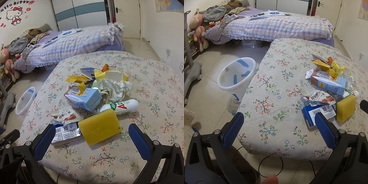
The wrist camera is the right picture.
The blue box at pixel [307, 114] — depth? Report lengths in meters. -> Its depth is about 0.198 m.
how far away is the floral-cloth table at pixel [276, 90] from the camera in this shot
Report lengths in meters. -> Somewhere near 0.264 m.
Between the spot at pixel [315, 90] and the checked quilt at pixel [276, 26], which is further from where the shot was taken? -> The checked quilt at pixel [276, 26] is the more distant one.
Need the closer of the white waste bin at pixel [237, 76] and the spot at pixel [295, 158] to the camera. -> The spot at pixel [295, 158] is nearer.
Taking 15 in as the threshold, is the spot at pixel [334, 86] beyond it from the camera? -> No
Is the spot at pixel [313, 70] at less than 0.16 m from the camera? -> No
